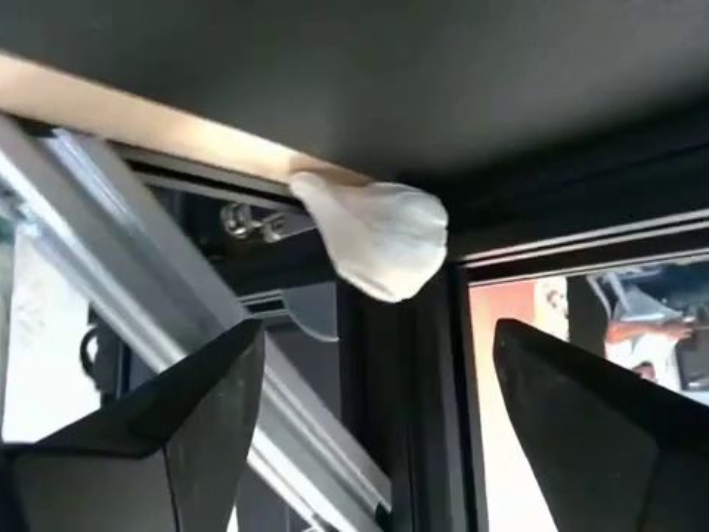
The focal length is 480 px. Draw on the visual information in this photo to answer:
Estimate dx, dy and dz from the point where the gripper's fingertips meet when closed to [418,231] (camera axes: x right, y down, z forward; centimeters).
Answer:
(1.0, -2.8, 3.1)

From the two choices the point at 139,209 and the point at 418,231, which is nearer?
the point at 139,209

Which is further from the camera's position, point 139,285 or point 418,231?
point 418,231

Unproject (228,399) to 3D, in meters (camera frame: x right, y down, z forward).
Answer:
(-0.021, 0.022, 0.080)

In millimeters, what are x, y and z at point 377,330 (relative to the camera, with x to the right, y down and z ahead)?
(7, 20, 155)

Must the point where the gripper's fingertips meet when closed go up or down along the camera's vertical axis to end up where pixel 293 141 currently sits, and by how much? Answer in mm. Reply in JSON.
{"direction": "up", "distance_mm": 51}

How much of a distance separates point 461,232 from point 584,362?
81mm

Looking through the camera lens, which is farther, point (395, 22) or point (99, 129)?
point (99, 129)

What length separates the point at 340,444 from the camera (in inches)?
5.45

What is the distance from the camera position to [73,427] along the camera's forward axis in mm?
61

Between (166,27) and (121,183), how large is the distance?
0.039 meters

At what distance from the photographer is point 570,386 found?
0.254 feet

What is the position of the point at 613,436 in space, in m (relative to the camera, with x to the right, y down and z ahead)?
(0.036, 0.024, 0.068)

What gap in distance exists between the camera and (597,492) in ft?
0.237

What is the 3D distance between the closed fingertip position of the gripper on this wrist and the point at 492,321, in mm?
66

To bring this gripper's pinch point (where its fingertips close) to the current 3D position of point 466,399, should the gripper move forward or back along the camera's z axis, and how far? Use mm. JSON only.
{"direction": "forward", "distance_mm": 42}

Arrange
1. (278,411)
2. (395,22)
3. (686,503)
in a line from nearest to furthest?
(686,503) < (395,22) < (278,411)

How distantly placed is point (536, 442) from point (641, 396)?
25 mm

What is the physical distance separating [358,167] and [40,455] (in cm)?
11.7

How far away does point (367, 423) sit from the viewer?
0.498 ft

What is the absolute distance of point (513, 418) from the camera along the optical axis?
0.322ft

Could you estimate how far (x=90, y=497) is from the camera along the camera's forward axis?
4.5cm

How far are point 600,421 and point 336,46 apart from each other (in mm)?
76

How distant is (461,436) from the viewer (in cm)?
15.2

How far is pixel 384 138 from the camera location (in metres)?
0.125

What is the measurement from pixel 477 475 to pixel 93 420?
0.121 m

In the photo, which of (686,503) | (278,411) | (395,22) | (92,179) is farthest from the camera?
(278,411)
